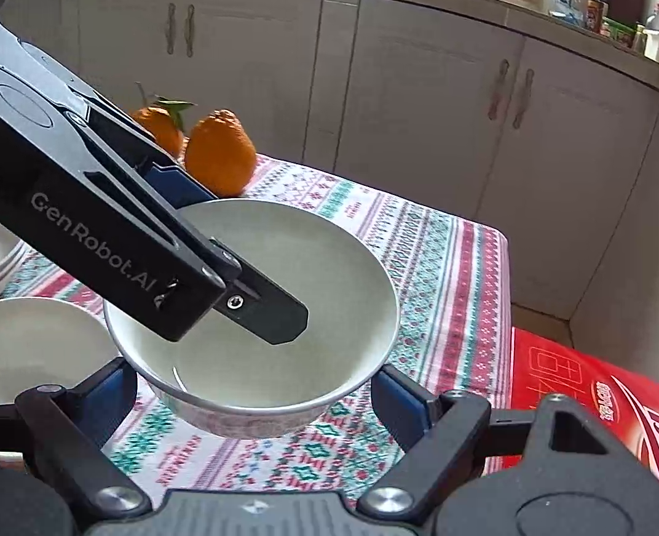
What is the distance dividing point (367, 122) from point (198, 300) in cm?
102.8

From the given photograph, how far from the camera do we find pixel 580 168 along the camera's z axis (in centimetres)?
95.8

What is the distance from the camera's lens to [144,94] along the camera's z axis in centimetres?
115.1

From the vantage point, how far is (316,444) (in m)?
0.266

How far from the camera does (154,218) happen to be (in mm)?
101

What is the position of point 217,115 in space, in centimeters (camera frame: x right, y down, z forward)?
(-11.3, -16.0, 45.0)

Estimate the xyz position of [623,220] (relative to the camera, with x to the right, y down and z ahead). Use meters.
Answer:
(0.743, -0.112, 0.968)

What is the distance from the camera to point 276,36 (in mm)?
990

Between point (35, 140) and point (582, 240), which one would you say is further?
point (582, 240)

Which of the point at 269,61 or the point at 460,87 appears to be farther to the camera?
the point at 269,61

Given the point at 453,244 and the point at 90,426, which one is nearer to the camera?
the point at 90,426

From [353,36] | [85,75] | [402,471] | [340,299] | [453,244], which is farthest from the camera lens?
[85,75]

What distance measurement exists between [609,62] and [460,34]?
1.138 feet

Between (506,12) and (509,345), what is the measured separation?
764 millimetres

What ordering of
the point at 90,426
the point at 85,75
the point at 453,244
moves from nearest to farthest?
the point at 90,426
the point at 453,244
the point at 85,75

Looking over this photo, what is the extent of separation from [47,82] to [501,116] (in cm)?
101.4

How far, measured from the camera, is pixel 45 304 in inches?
8.64

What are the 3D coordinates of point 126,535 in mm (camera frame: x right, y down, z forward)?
(-23, 33, 45)

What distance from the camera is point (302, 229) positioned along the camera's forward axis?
19.4 centimetres

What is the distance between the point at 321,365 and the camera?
0.175 meters

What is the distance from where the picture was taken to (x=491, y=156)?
101.4cm

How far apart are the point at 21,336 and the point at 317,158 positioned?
38.82 inches

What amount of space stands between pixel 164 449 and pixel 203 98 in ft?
3.511
